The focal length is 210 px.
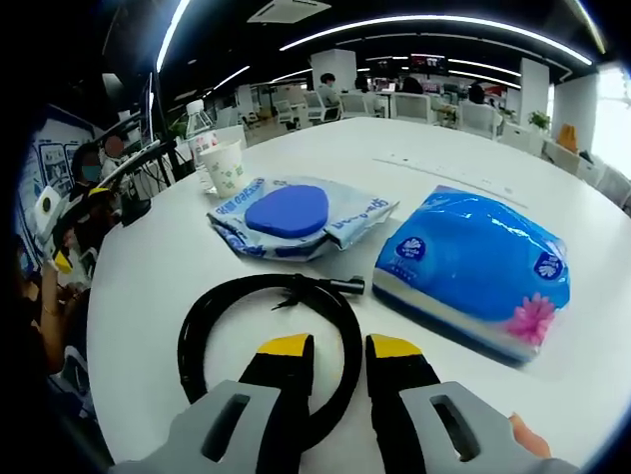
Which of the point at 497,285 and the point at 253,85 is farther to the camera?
the point at 253,85

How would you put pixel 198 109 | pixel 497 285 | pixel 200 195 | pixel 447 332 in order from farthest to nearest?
pixel 200 195 → pixel 198 109 → pixel 447 332 → pixel 497 285

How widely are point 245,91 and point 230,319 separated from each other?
5911 mm

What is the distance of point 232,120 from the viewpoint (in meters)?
2.09

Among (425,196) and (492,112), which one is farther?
(492,112)

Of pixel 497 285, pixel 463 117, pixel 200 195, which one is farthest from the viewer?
pixel 463 117

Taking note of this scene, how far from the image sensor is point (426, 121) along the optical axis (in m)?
1.76

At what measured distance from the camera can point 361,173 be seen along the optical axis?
0.33 metres

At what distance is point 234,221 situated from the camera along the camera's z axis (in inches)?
9.30

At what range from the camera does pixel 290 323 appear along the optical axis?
14.1 cm

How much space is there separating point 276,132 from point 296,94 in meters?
1.49

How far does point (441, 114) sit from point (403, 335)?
2.91 metres

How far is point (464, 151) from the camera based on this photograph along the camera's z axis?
0.41 meters

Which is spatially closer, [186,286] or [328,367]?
[328,367]

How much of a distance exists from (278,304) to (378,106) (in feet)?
10.75

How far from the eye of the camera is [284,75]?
4.24 metres

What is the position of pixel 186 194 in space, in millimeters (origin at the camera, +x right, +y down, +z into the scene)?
(-300, -98, 413)

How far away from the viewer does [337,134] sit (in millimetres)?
629

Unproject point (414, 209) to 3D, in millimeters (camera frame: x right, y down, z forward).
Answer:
(118, -33, 230)

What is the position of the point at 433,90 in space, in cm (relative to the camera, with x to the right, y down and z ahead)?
(183.3, -238.9, 237.6)

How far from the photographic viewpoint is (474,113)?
1571 millimetres

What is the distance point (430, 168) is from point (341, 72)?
17.066ft

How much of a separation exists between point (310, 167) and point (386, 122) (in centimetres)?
63.2
